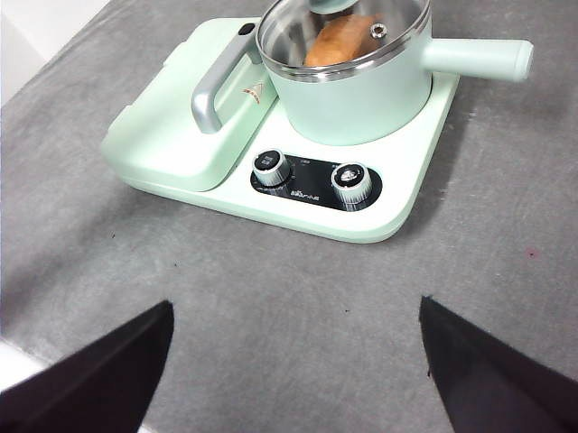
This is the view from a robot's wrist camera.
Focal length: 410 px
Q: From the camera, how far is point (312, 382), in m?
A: about 0.339 m
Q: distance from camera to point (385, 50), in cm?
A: about 32.4 cm
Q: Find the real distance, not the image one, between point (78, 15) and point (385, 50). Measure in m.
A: about 1.134 m
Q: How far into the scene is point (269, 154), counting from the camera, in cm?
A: about 39.7 cm
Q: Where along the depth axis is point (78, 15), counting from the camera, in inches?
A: about 44.6 in
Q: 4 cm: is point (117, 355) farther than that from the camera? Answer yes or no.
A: yes
